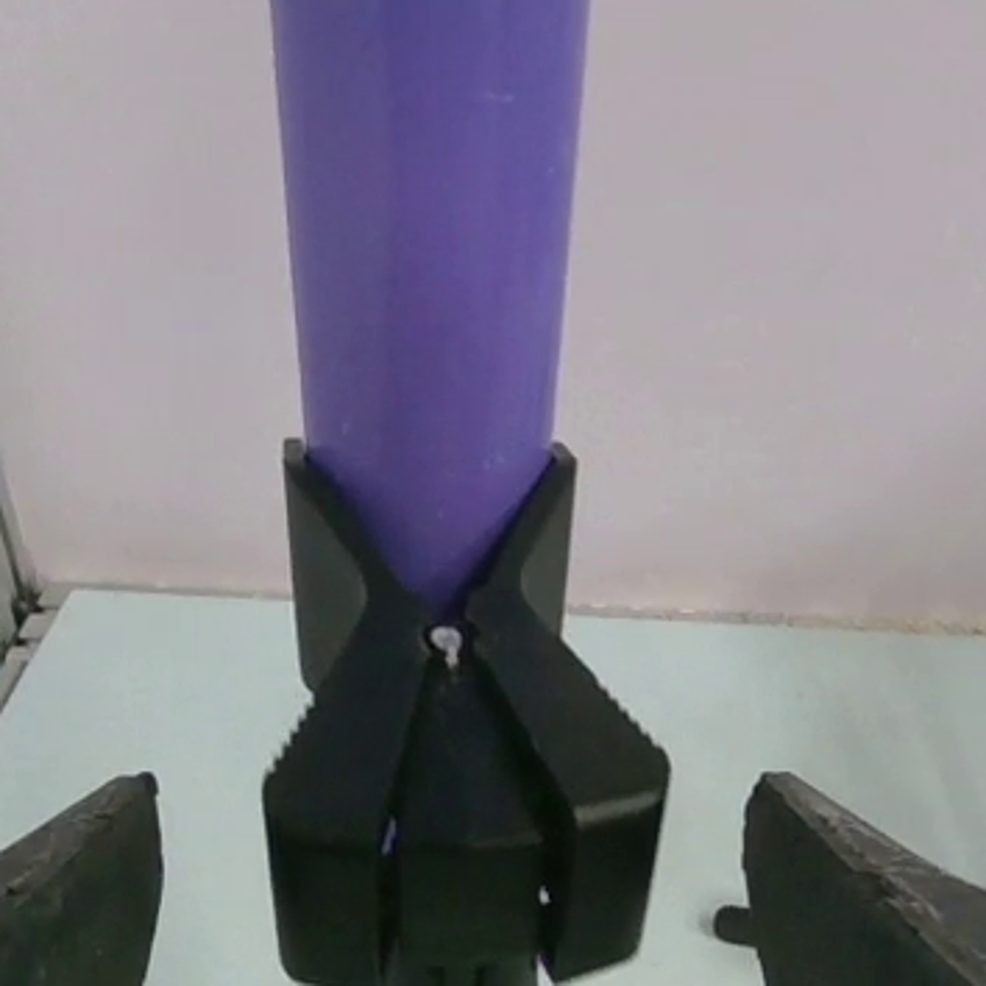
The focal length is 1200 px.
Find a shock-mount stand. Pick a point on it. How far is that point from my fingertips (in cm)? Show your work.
Where the fingertips would meet: at (455, 810), depth ~ 14.9 cm
Shock-mount stand: at (463, 786), depth ~ 11.7 cm
Forward = object depth - fingertip depth = 11.7 - 14.9 = -3.2 cm
Right of the fingertips ~ 0.1 cm
Down from the fingertips ~ -0.6 cm
Straight-line distance = sqrt(forward**2 + right**2 + down**2) = sqrt((-3.2)**2 + 0.1**2 + (-0.6)**2) = 3.3 cm
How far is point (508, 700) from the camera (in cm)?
12.2
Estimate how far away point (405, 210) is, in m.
0.128
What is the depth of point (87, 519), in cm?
65.2
